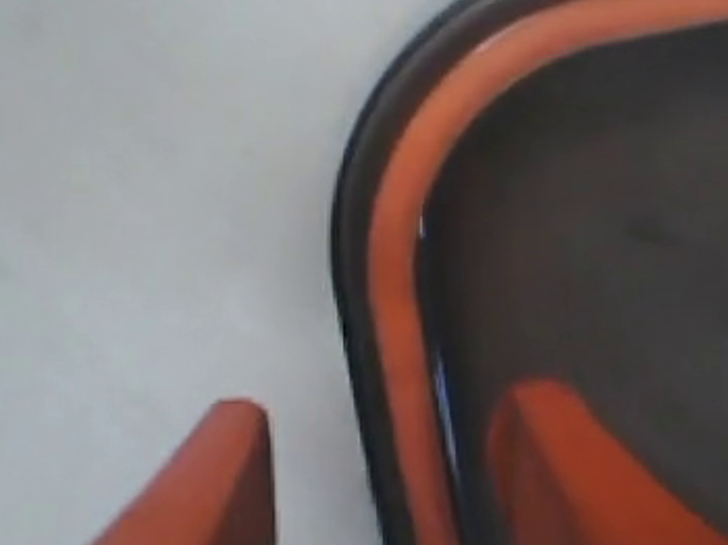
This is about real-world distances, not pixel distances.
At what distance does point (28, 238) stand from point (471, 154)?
6.6cm

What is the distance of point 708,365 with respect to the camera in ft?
0.506

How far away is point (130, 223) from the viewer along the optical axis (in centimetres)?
15.1

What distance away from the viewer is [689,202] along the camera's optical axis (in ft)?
0.474

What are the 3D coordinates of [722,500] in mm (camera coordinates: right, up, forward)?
(56, -35, 162)

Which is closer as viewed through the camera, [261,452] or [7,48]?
[261,452]

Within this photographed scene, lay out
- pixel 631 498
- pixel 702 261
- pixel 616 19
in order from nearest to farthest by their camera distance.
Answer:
pixel 631 498 → pixel 616 19 → pixel 702 261

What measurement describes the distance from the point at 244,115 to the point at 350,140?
0.053ft

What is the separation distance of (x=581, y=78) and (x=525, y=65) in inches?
0.53

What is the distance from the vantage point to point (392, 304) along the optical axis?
0.136 m

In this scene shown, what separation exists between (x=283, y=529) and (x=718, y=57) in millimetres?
98

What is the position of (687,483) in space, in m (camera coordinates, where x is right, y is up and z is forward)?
(0.050, -0.032, 0.161)

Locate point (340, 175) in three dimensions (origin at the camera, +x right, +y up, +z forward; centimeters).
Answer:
(-0.3, 1.3, 14.2)

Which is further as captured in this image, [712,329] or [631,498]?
[712,329]

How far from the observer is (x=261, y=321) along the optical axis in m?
0.156

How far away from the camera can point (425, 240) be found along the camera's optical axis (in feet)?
0.476

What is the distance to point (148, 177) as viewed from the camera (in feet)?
0.487

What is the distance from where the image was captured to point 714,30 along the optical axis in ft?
0.436

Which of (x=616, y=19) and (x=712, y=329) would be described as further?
(x=712, y=329)

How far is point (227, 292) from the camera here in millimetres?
154

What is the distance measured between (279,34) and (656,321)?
0.226 feet

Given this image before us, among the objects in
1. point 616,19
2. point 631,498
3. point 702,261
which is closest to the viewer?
point 631,498

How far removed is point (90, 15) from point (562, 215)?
0.235 ft
